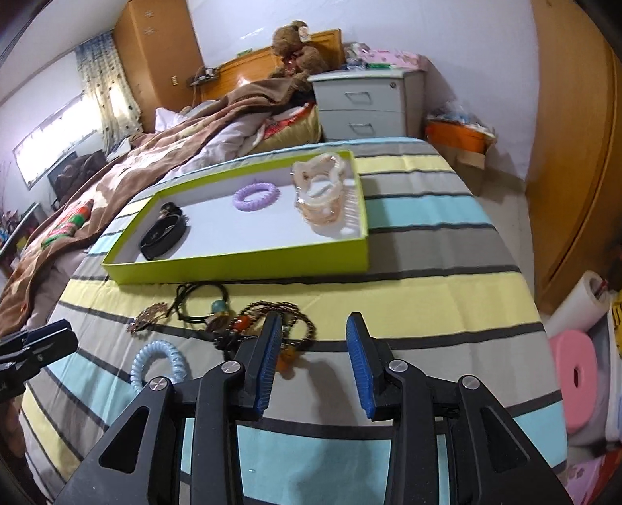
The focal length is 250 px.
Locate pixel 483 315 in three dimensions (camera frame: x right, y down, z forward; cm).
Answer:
(11.2, 4.0, 12.7)

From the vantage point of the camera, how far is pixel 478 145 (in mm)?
836

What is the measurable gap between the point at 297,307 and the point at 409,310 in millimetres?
74

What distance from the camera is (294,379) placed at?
0.127 m

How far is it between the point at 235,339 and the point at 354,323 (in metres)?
0.082

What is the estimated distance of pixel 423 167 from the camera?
0.269 m

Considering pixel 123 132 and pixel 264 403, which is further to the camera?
pixel 123 132

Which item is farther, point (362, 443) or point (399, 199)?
point (399, 199)

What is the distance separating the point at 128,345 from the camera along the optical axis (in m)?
0.161

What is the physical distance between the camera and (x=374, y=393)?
0.067 m

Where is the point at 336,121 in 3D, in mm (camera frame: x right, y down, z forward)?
(108, -561, 945)

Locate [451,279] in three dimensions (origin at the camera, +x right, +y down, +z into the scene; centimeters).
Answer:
(9.9, 1.9, 15.2)

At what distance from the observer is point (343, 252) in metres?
0.160

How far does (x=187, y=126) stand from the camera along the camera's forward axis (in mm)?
1151

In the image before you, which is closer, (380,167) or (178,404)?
(178,404)

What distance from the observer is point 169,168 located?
68.3 cm

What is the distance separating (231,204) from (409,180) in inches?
8.16

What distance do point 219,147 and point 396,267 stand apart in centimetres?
72.3

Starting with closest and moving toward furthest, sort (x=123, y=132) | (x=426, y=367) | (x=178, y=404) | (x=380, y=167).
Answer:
(x=178, y=404), (x=426, y=367), (x=380, y=167), (x=123, y=132)

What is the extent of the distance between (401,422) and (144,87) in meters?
2.667

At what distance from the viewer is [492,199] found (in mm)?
958

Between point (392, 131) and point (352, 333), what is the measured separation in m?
0.950

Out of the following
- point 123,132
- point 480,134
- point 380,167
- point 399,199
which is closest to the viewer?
point 399,199
